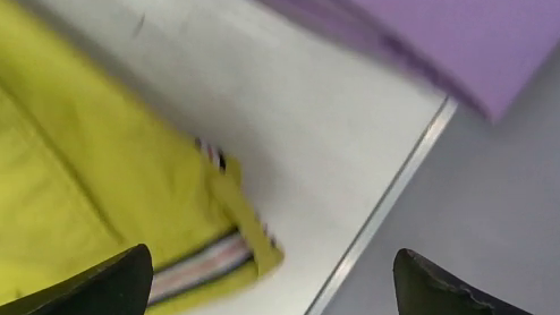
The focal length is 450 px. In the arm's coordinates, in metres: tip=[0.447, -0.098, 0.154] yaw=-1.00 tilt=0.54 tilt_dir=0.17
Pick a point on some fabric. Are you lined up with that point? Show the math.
Fabric: at (467, 9)
Spot straight below the gripper: (228, 150)
Gap right in the picture: about 0.100 m
Gap up in the picture: about 0.081 m
Picture right, in the arm's axes = (cos(yaw), sin(yaw)) = (cos(-1.00), sin(-1.00)) = (0.540, -0.841)
Picture up, in the arm's axes = (-sin(yaw), cos(yaw)) = (0.841, 0.540)
Move = gap right * picture right + gap up * picture up = 0.100 * (0.540, -0.841) + 0.081 * (0.841, 0.540) = (0.122, -0.040) m
Target = tip + move = (0.447, -0.098) + (0.122, -0.040) = (0.569, -0.138) m
Distance to move = sqrt(0.122^2 + (-0.040)^2) = 0.128 m
Lined up (within 0.02 m)? 0.128 >= 0.02, so no
